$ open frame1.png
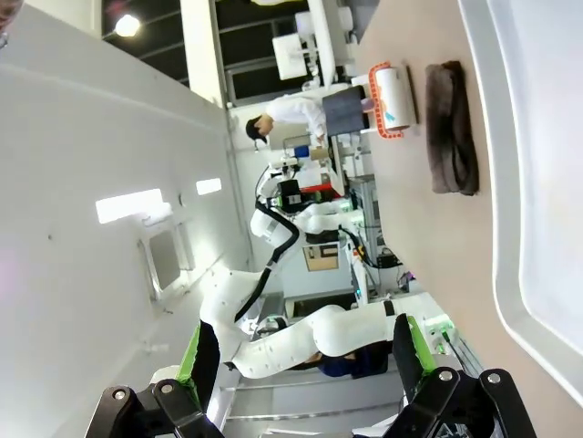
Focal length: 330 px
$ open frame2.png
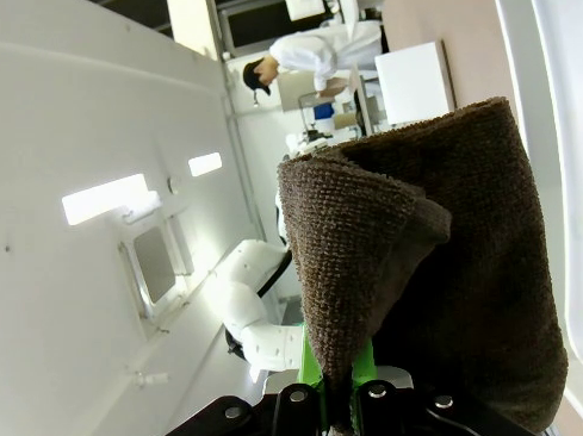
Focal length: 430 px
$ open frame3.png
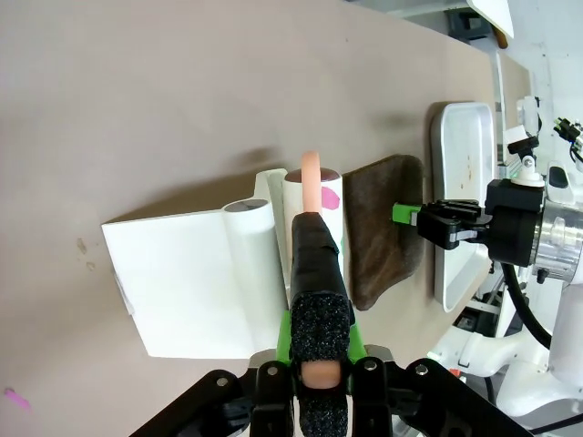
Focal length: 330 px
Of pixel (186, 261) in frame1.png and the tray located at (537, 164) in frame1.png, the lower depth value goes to the tray located at (537, 164) in frame1.png.
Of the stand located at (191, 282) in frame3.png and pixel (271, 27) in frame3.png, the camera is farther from pixel (271, 27) in frame3.png.
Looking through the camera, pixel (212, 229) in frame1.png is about 4.69 m away.
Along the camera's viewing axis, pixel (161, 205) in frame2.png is 3.59 m out.
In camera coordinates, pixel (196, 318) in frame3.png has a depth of 0.19 m.
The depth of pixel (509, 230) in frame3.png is 0.28 m.
